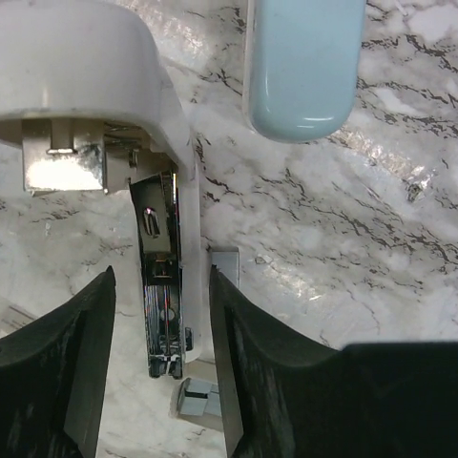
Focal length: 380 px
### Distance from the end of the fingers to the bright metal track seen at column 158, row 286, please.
About 0.4 cm straight-line.

